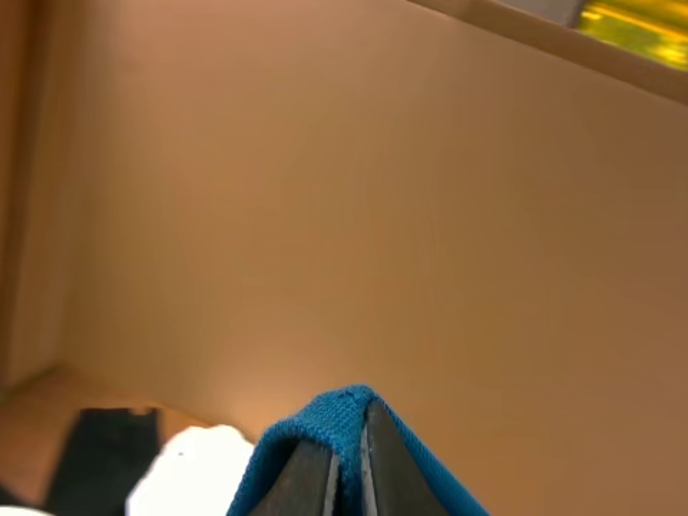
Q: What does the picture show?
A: A blue textured cloth-like item with dark gripper parts beside it, in front of a large plain brown surface, with a white item and a black item at the lower left.
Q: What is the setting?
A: It looks like the inside of a plain brown box or bin, with a few items at the bottom.
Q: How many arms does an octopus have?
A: Eight arms
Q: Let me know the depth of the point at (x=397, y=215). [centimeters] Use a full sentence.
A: The range from the camera to the point at (x=397, y=215) is 65.4 cm.
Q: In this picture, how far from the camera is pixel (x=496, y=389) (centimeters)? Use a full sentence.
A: From the viewpoint of this photo, pixel (x=496, y=389) is 70.1 cm away.
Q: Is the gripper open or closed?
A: It looks closed on blue fabric
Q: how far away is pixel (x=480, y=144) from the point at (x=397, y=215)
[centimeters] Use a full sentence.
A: The distance from the point at (x=397, y=215) to pixel (x=480, y=144) is 14.6 cm.
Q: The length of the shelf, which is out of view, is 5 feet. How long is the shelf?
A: The shelf is 5 feet long.
